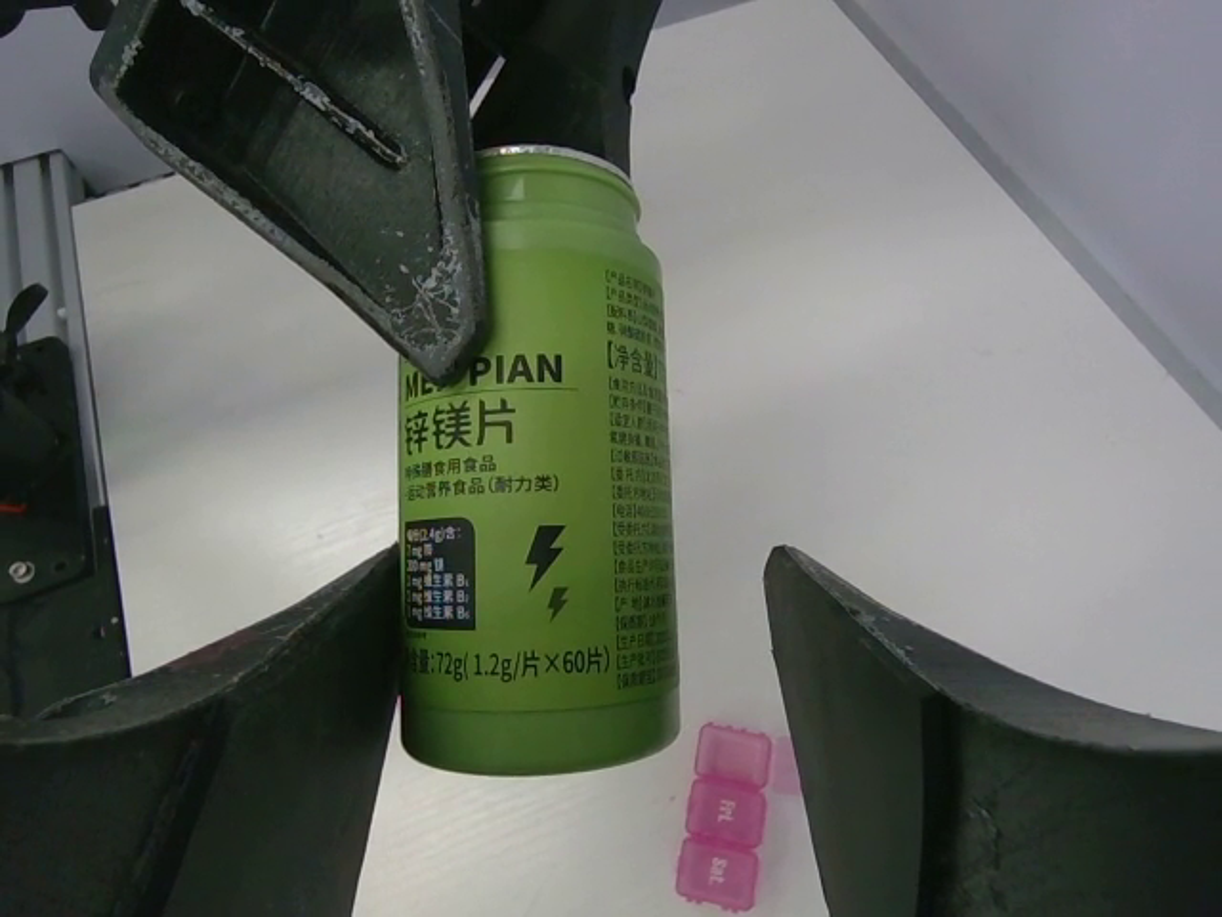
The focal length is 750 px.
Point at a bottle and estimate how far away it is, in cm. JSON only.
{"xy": [537, 497], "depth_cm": 11.5}
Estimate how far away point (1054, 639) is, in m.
0.44
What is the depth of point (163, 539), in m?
0.48
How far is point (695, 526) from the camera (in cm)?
47.6
